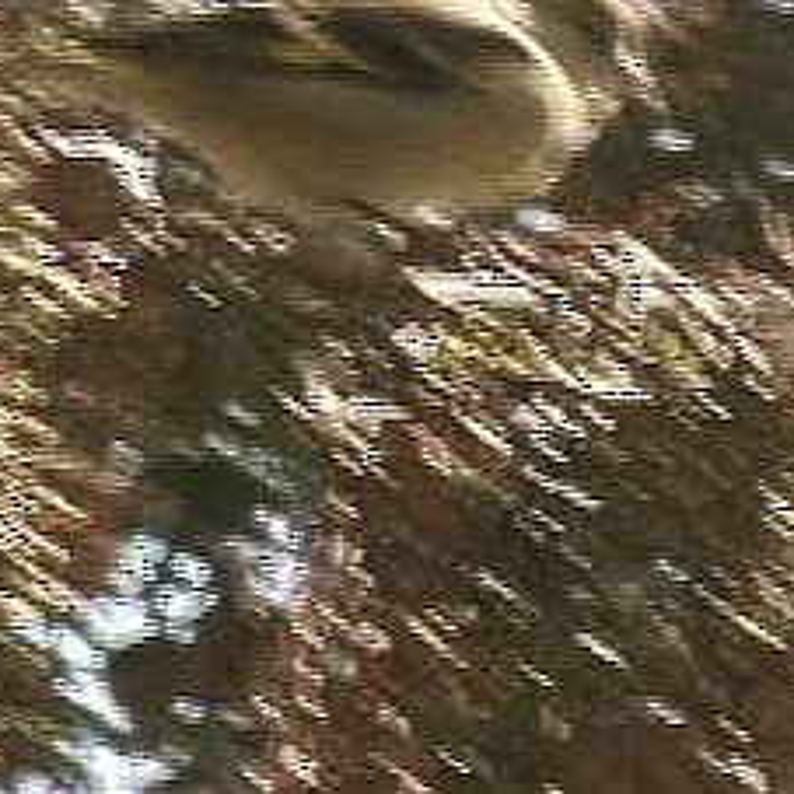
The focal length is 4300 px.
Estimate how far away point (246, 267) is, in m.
0.865
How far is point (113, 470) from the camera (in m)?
0.876
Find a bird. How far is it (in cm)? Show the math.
Location: (383, 85)
Edge pixels: (89, 92), (648, 78)
Size in pixels = sqrt((648 - 89)^2 + (92 - 78)^2) = 559 px
Actual size: about 11.0 cm
Depth = focal length * actual size / size in pixels = 4300 * 11.0 / 559 = 84.6 cm
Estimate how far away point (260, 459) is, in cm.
86.7
